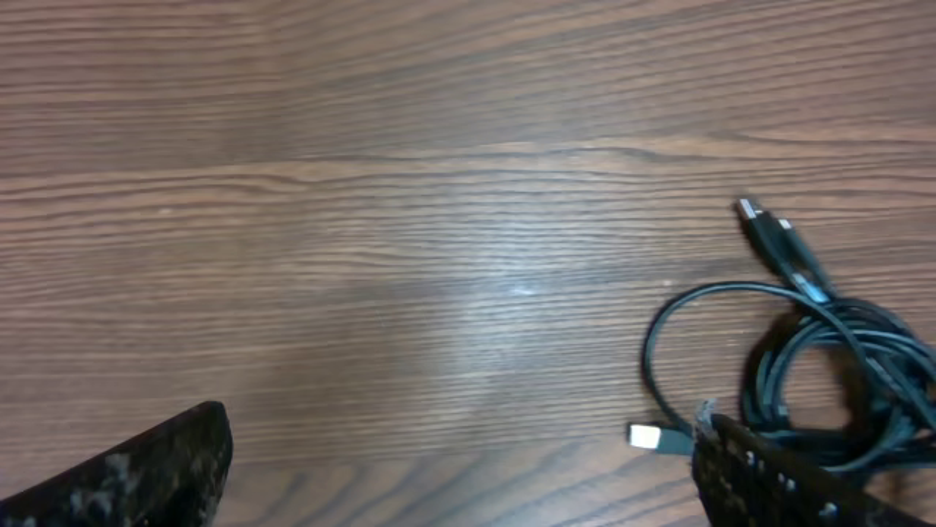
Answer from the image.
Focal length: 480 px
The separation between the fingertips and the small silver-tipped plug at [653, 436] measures 18.4 centimetres.
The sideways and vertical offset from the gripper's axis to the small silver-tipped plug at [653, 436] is 9.5 centimetres to the right and 11.4 centimetres down.
